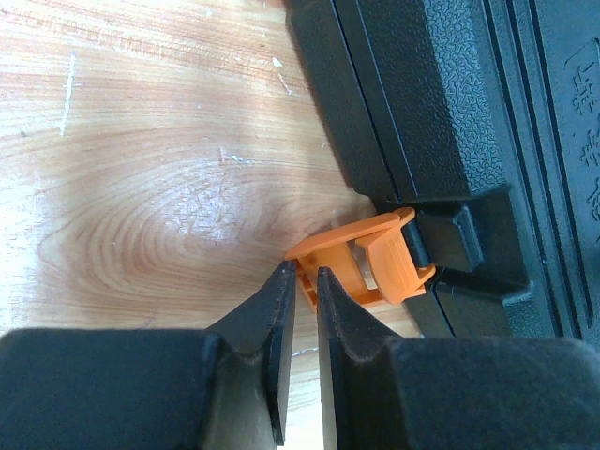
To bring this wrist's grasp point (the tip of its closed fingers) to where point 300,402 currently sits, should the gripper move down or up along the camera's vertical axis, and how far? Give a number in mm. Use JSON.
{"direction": "down", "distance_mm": 60}

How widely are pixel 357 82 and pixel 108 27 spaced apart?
0.256 feet

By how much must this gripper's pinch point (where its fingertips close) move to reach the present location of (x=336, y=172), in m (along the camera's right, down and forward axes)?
(0.014, -0.042, 0.010)

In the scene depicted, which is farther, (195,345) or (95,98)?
(95,98)

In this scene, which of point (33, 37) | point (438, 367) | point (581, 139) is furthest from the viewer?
point (581, 139)

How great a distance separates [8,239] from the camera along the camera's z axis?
10.1cm

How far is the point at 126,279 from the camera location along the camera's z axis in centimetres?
11.9

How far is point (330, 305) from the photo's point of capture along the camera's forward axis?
0.099 meters

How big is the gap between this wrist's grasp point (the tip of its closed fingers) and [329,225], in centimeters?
2.5

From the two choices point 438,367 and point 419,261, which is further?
point 419,261

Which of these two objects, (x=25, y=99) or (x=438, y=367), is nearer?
(x=438, y=367)

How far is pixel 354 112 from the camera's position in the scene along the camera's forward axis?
0.129 metres

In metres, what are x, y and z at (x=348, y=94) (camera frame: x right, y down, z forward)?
(0.015, -0.047, 0.127)

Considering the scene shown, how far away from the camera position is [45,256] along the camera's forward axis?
0.349 feet

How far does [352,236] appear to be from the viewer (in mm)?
139

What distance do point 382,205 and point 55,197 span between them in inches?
4.53

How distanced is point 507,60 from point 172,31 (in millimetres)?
105

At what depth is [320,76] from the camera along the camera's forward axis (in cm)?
13.5

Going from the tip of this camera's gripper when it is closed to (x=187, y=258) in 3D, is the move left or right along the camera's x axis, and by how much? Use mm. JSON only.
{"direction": "left", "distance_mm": 41}

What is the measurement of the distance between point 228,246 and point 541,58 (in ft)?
0.407

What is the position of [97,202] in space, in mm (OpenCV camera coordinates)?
(-64, -8, 112)

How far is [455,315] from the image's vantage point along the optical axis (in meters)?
0.152

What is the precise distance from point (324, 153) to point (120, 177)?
7.9 centimetres

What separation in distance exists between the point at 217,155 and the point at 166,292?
2.01 inches

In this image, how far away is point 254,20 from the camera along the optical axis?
13.1 cm

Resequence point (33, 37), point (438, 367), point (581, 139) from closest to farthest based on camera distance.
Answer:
1. point (438, 367)
2. point (33, 37)
3. point (581, 139)

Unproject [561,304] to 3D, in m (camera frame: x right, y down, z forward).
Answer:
(0.100, 0.030, 0.142)
